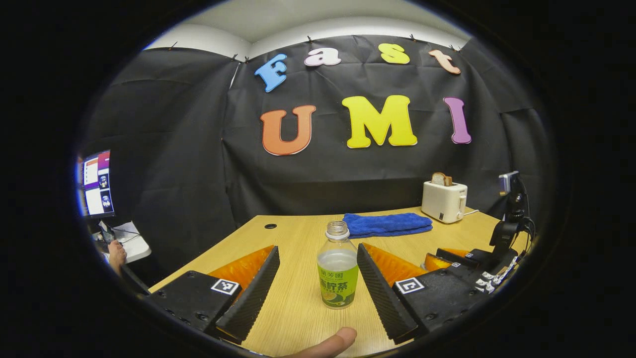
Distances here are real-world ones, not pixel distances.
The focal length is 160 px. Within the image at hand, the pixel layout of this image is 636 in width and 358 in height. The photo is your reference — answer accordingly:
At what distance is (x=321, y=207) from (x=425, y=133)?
2.211 feet

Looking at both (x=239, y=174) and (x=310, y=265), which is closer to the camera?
(x=310, y=265)

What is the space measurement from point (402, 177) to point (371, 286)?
0.689m

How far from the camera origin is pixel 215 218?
70.2 cm

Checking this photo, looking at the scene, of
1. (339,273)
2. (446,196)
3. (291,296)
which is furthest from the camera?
(446,196)

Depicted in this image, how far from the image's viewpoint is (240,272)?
88mm

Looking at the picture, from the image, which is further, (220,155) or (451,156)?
(220,155)

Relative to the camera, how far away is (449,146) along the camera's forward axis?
60.9 cm

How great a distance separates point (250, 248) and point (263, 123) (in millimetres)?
657

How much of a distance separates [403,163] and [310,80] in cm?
67.2

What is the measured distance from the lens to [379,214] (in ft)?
2.221

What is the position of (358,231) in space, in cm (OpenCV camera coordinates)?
(13.0, 17.6, 47.1)

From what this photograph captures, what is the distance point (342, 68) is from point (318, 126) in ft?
1.364

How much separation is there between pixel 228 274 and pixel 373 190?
0.698 metres

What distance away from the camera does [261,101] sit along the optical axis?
0.723m

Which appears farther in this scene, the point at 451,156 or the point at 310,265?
the point at 451,156

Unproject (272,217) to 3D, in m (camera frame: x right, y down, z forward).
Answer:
(-0.226, 0.193, 0.747)

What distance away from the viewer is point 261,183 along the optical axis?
755 millimetres

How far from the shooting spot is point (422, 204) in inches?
24.38

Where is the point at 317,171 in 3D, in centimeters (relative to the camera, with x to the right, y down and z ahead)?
(-0.2, -5.8, 71.3)

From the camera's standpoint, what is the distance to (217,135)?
2.419ft

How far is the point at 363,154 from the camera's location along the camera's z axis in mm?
680

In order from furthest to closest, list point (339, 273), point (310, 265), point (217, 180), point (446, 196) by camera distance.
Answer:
1. point (217, 180)
2. point (446, 196)
3. point (310, 265)
4. point (339, 273)
